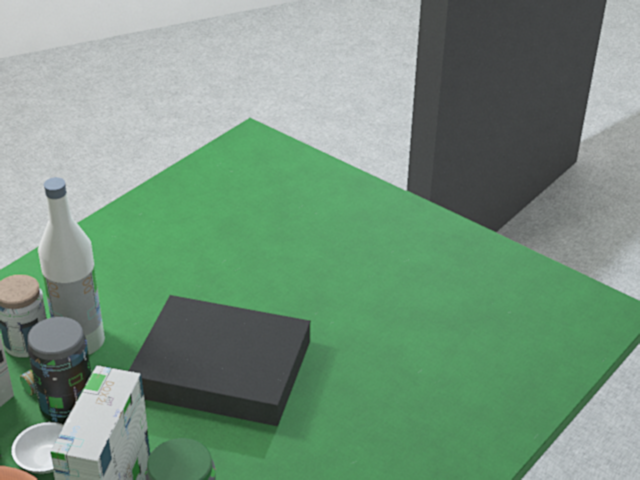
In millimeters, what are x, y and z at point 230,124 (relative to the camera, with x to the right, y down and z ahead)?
(-275, -355, 3490)

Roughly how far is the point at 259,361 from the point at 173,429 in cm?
16.0

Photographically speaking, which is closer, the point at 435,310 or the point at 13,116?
the point at 435,310

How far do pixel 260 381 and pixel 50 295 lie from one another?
338 mm

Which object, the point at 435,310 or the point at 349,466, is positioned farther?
the point at 435,310

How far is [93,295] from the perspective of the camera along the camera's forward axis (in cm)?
169.9

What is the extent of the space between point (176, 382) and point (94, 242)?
42.3 centimetres

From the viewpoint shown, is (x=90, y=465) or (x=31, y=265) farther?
(x=31, y=265)

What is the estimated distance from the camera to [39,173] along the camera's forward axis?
10.739 ft

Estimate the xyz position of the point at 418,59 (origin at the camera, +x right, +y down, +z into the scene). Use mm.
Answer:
(215, -395, 2482)

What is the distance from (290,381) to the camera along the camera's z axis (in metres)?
1.674

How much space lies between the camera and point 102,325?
1.762 m

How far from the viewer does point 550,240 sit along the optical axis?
3.062 m

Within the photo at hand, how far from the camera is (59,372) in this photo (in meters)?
1.569

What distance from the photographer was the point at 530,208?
124.94 inches

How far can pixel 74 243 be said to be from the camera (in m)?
1.631

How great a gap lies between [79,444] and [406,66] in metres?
2.648
